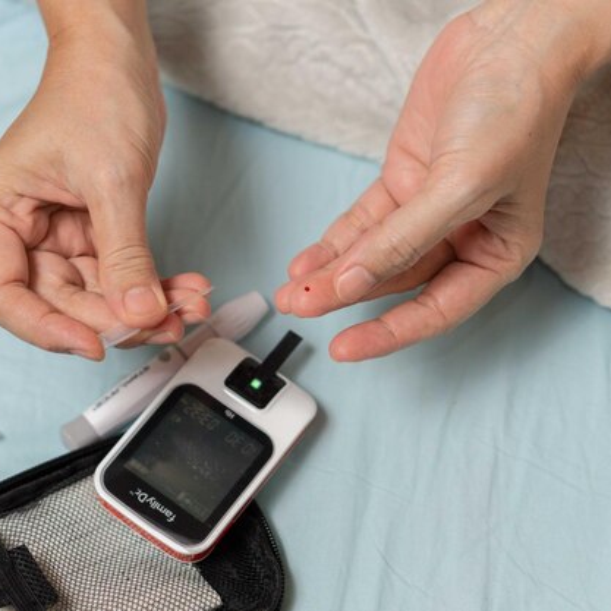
[INFO] direct distance the glucose meter display screen at x=197, y=452–the glucometer at x=205, y=446 (cm): 0.4
[INFO] the white lancing device at x=160, y=372 / the point at x=462, y=38 distance (cm): 18.1
[INFO] distance camera to the glucometer (cm): 57.3
[INFO] farther object (the point at x=176, y=59 | the glucose meter display screen): point at x=176, y=59
[INFO] the white lancing device distance from viewpoint (cm): 59.7
